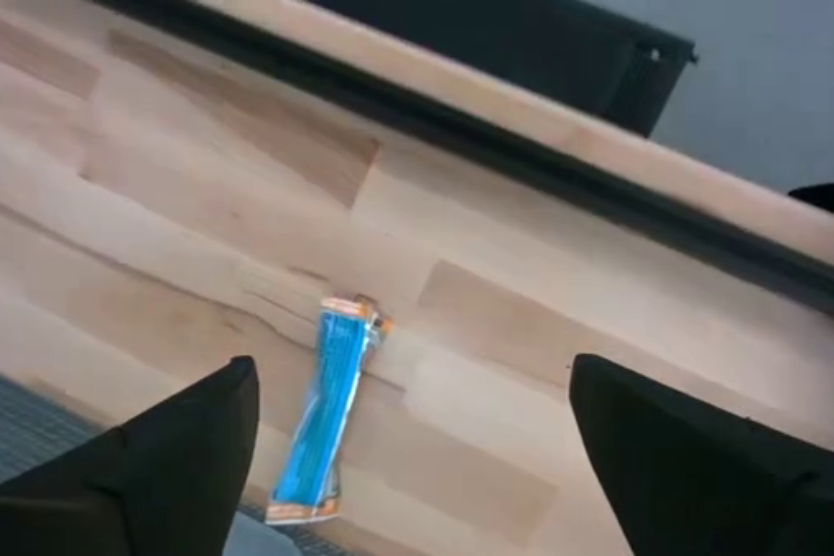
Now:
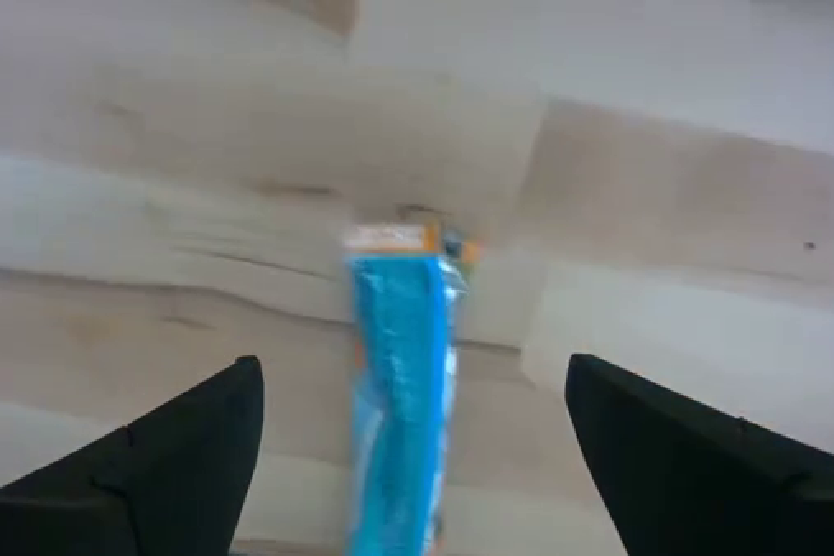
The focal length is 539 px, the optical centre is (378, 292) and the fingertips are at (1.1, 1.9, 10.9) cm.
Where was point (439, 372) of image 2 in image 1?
[350, 380]
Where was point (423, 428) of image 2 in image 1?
[334, 407]
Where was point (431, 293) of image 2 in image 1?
[356, 336]
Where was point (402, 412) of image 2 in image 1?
[326, 393]
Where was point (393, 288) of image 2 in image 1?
[338, 329]
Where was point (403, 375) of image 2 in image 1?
[330, 374]
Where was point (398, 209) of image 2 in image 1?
[356, 295]
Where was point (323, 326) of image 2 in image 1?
[301, 348]
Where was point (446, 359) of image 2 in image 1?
[355, 374]
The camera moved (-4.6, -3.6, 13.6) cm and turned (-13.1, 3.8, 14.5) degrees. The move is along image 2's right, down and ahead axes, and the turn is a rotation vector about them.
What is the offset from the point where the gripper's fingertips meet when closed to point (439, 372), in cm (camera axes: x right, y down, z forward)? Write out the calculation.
Same point in image 1: (350, 380)
Lens distortion: small
Without the rotation = (350, 380) rotated by (13.1, -3.8, -14.5) degrees = (322, 266)
Parallax in x = 322 - 439 = -117 px
Pixels from centre = 322 - 378 = -56 px
Depth = (focal length * move right - pixels from centre * move ahead) / parallax = (539 * (-4.6) - (-56) * 13.6) / (-117) = (-2479.4 - (-761.6)) / (-117) = -1717.8 / (-117) = 14.7 cm
Right of the camera = (x - centre x) * depth / focal length = (439 - 378) * 14.7 / 539 = 1.7 cm
Down from the camera = (y - centre y) * depth / focal length = (372 - 292) * 14.7 / 539 = 2.2 cm
Offset = (right, down, depth) - fingertips = (1.7, 2.2, 14.7) - (1.1, 1.9, 10.9) = (0.6, 0.3, 3.8) cm
Between the fingers? no
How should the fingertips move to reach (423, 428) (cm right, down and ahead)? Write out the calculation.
Same point in image 1: (334, 407)
Lens distortion: small
Without the rotation = (334, 407) rotated by (13.1, -3.8, -14.5) degrees = (314, 295)
Parallax in y = 295 - 428 = -133 px
Pixels from centre = 295 - 292 = 3 px
Depth = (focal length * move down - pixels from centre * move ahead) / parallax = (539 * (-3.6) - 3 * 13.6) / (-133) = (-1940.4 - 40.8) / (-133) = -1981.2 / (-133) = 14.9 cm
Right of the camera = (x - centre x) * depth / focal length = (423 - 378) * 14.9 / 539 = 1.2 cm
Down from the camera = (y - centre y) * depth / focal length = (428 - 292) * 14.9 / 539 = 3.8 cm
Offset = (right, down, depth) - fingertips = (1.2, 3.8, 14.9) - (1.1, 1.9, 10.9) = (0.1, 1.9, 4.0) cm
Between the fingers? no
